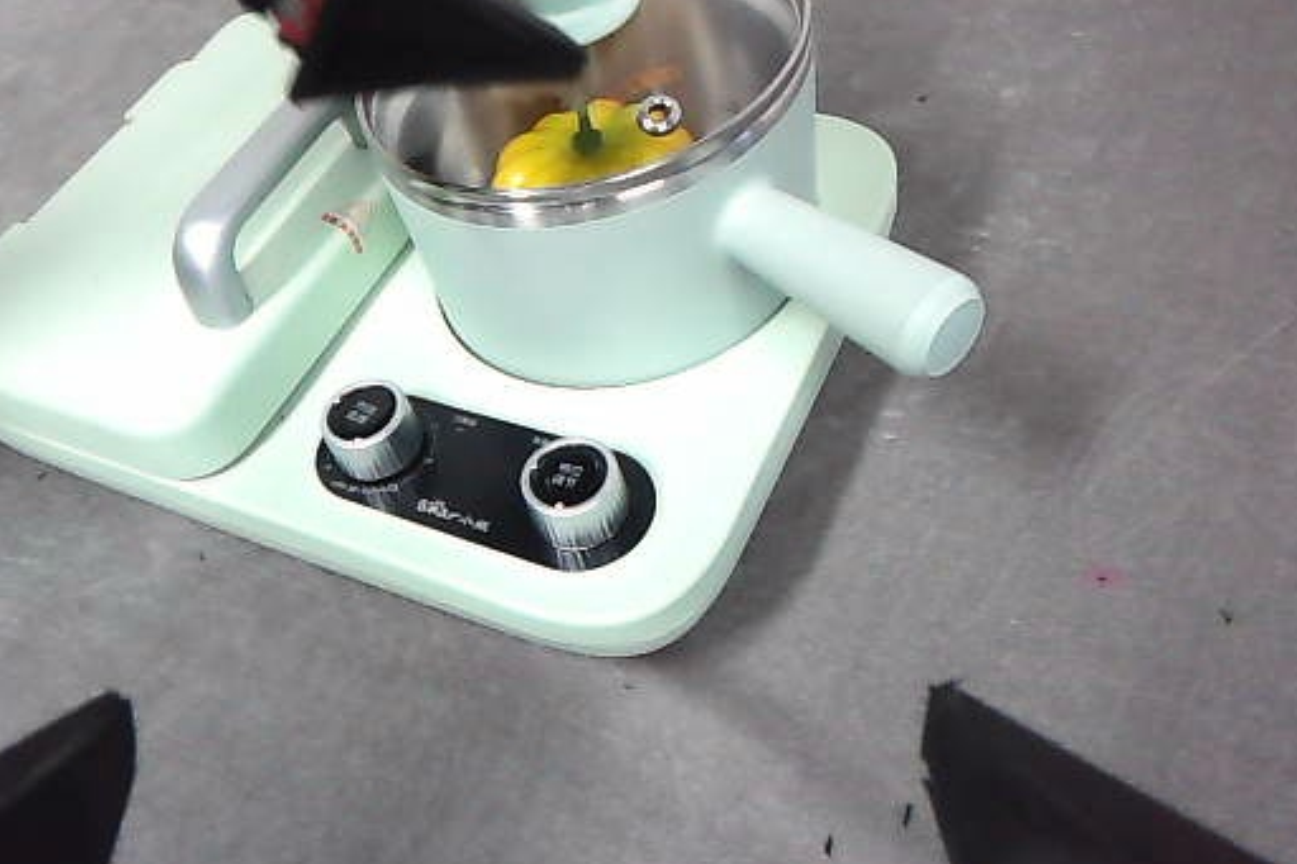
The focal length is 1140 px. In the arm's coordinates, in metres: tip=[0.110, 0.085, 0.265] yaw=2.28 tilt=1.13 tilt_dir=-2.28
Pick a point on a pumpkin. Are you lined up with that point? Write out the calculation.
Pumpkin: at (586, 145)
Where the gripper would land if lowered vertically: below the picture
Error right in the picture ≈ -0.016 m
Error up in the picture ≈ 0.297 m
Picture right, in the arm's axes = (cos(yaw), sin(yaw)) = (cos(2.28), sin(2.28)) = (-0.651, 0.759)
Picture up, in the arm's axes = (-sin(yaw), cos(yaw)) = (-0.759, -0.651)
Move = error right * picture right + error up * picture up = -0.016 * (-0.651, 0.759) + 0.297 * (-0.759, -0.651) = (-0.215, -0.205) m
Goal = tip + move = (0.110, 0.085) + (-0.215, -0.205) = (-0.105, -0.120) m
Length of the move = sqrt((-0.215)^2 + (-0.205)^2) = 0.297 m
Lined up (within 0.02 m)? 0.297 >= 0.02, so no
